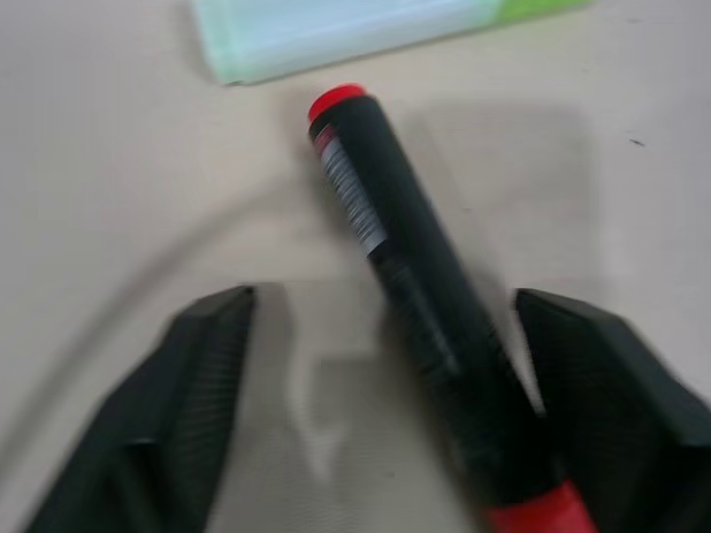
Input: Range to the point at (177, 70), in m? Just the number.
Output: 0.120
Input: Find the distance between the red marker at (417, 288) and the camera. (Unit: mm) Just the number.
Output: 93
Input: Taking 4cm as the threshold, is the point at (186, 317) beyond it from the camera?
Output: Yes.
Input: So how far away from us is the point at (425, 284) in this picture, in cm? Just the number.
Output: 9.3
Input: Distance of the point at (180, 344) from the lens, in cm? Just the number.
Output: 7.2
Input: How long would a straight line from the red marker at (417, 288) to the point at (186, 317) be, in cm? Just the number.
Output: 4.4
